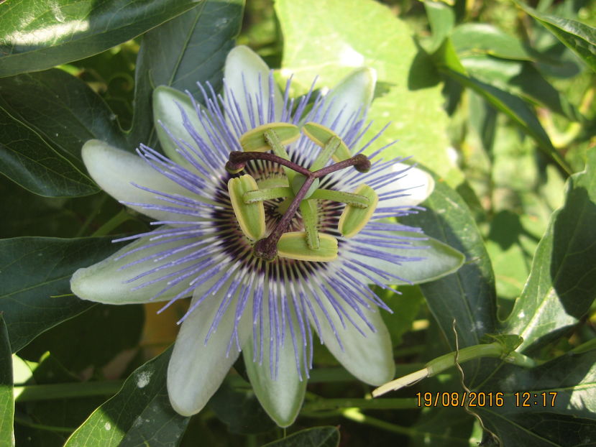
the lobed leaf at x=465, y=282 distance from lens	0.221 m
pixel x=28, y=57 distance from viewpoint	0.190 m
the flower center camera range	0.200 m
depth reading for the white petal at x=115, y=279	0.191 m
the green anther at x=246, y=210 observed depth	0.191 m
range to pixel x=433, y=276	0.211 m
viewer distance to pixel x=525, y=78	0.287 m
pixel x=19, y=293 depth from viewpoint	0.191 m
